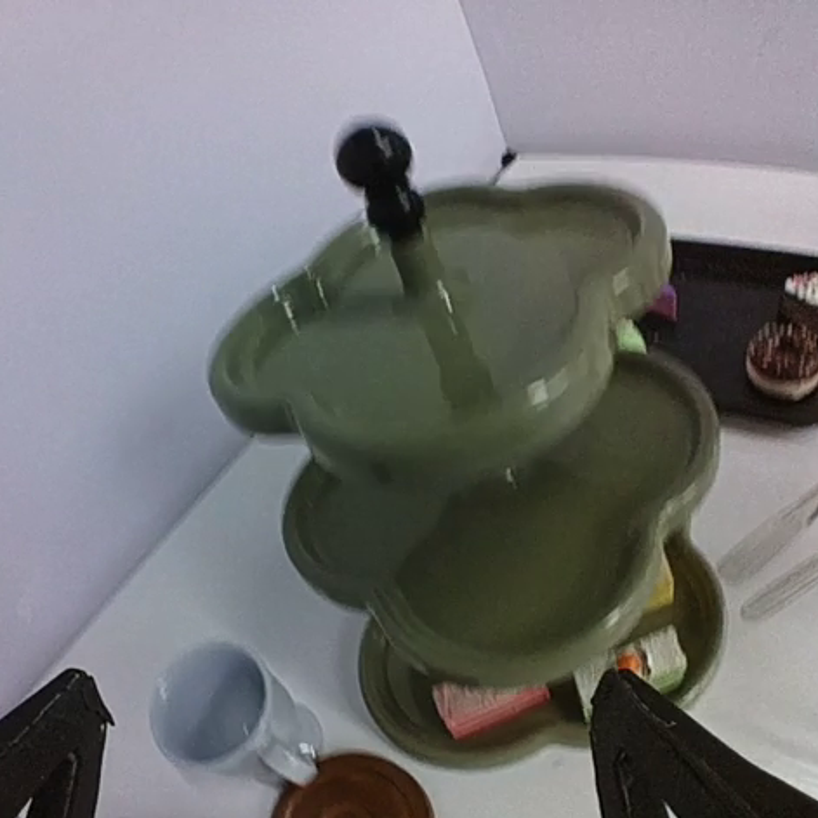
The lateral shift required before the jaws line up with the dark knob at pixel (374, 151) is 0.008 m right.
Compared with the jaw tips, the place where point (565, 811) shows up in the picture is lower.
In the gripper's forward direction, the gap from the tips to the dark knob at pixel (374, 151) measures 0.160 m.
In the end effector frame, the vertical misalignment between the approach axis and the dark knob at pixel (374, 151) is 0.085 m up.
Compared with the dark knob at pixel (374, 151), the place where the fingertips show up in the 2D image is lower.
